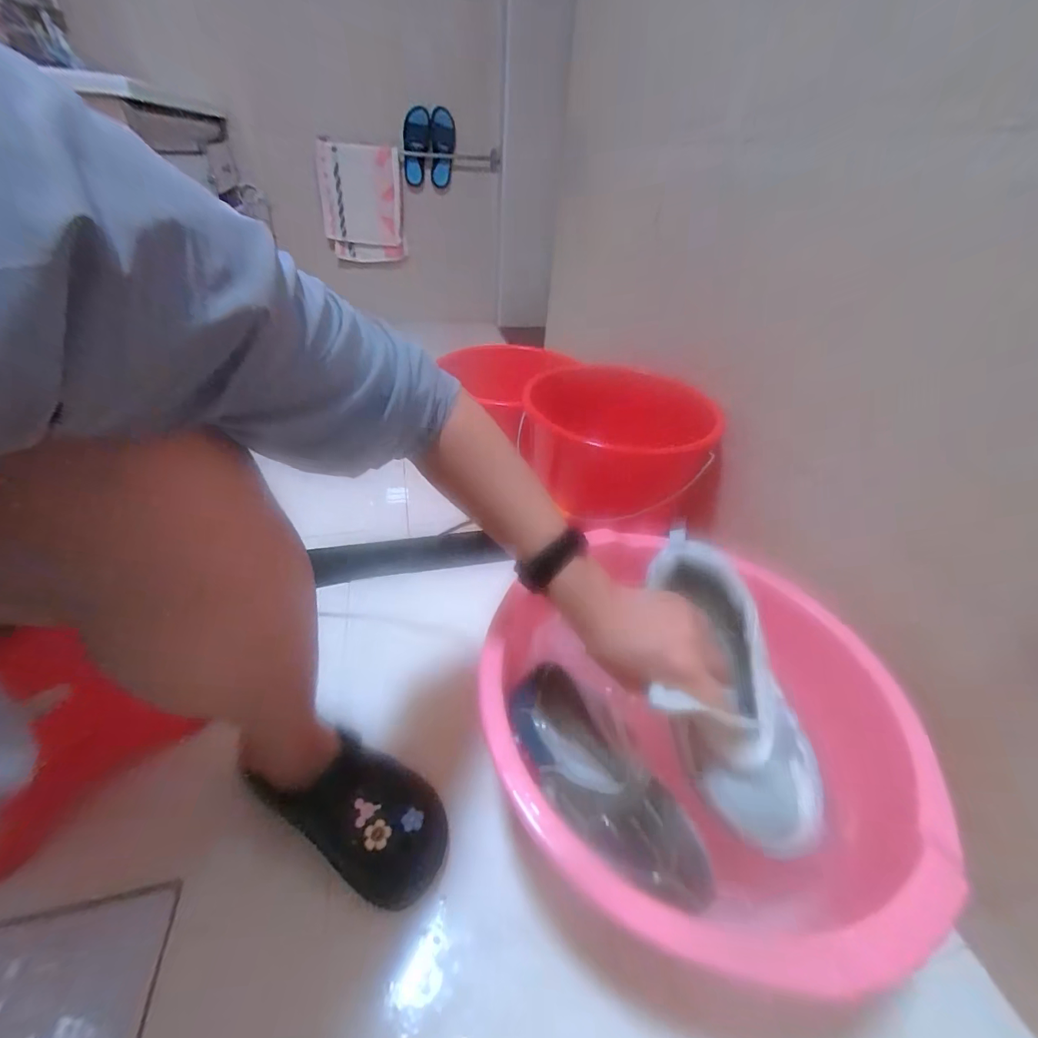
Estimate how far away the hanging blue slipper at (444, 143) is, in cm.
148.7
